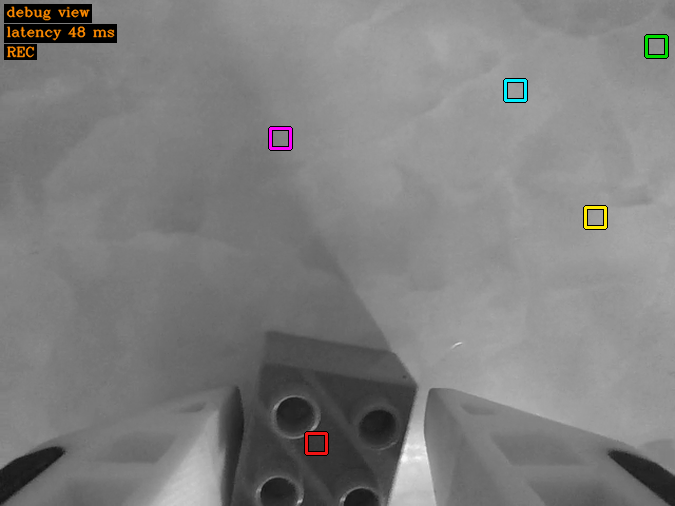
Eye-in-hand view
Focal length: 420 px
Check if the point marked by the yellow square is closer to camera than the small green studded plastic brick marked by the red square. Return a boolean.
False
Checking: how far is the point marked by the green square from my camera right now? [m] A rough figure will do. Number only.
0.10
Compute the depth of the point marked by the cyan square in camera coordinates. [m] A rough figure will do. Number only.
0.10
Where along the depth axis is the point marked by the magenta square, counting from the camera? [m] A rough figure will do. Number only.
0.09
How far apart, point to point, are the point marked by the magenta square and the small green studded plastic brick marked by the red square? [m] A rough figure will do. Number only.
0.06
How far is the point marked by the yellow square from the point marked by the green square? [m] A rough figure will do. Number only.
0.04
